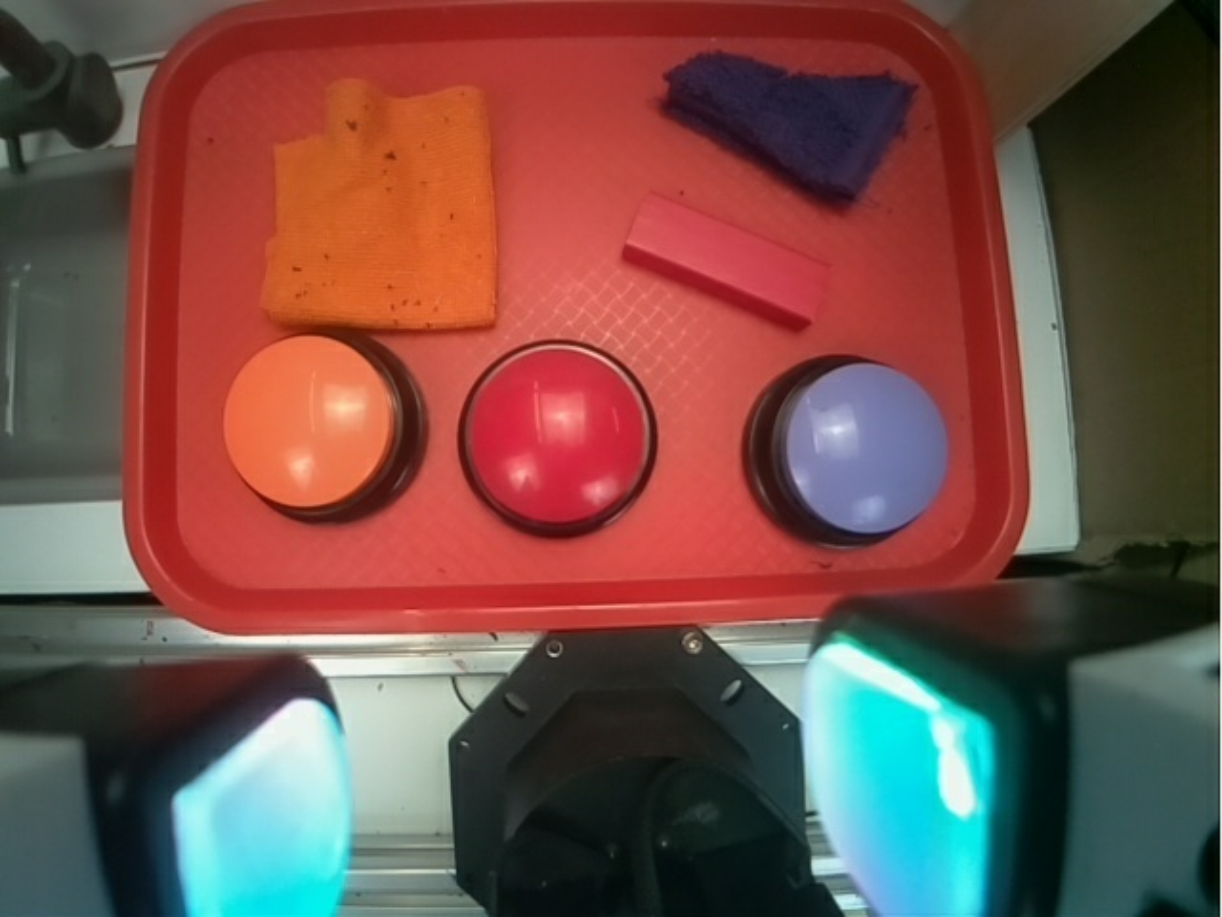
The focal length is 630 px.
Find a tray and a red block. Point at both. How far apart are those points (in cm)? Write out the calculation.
Tray: at (566, 71), depth ~ 34.1 cm
Red block: at (680, 243), depth ~ 32.2 cm
Offset across the image ~ 12.1 cm
Depth offset = 34.1 - 32.2 = 1.9 cm
Total distance = sqrt(offset across the image**2 + depth offset**2) = sqrt(12.1**2 + 1.9**2) = 12.2 cm
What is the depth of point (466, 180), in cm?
32.5
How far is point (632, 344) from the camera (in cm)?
33.2
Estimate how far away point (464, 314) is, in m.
0.32
